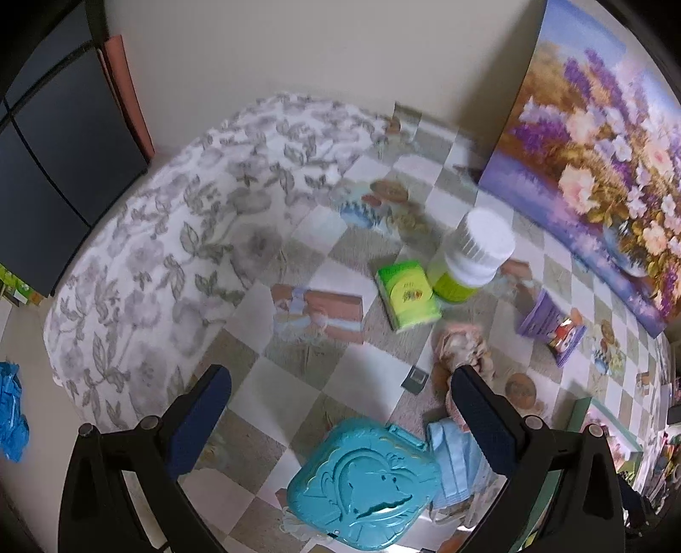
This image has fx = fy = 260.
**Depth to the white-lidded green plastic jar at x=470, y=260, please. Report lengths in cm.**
18.8

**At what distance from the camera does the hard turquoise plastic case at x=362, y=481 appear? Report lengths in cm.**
11.9

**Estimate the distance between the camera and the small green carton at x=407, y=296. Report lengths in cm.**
23.8

